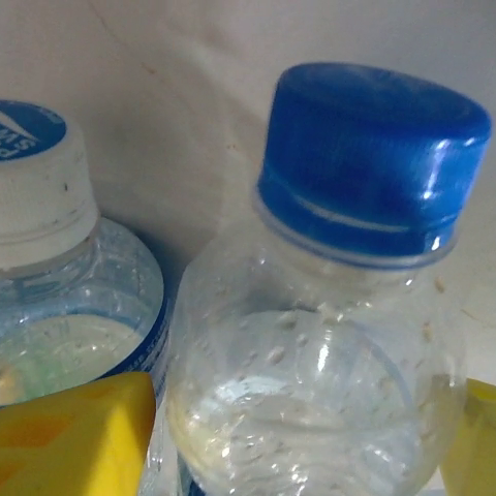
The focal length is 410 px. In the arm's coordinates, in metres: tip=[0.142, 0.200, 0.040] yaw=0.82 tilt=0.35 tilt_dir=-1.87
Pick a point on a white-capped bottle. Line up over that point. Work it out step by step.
White-capped bottle: pixel (20, 176)
Where the gripper would land: (292, 393)
Error right in the picture ≈ -0.044 m
Error up in the picture ≈ 0.053 m
Picture right, in the arm's axes = (cos(yaw), sin(yaw)) = (cos(0.82), sin(0.82)) = (0.682, 0.731)
Picture up, in the arm's axes = (-sin(yaw), cos(yaw)) = (-0.731, 0.682)
Move = error right × picture right + error up × picture up = -0.044 × (0.682, 0.731) + 0.053 × (-0.731, 0.682) = (-0.069, 0.004) m
New position = tip + move = (0.142, 0.200) + (-0.069, 0.004) = (0.073, 0.204) m
Length of the move = √((-0.069)² + 0.004²) = 0.069 m
Lined up before the move (within 0.02 m)? 0.069 ≥ 0.02, so no
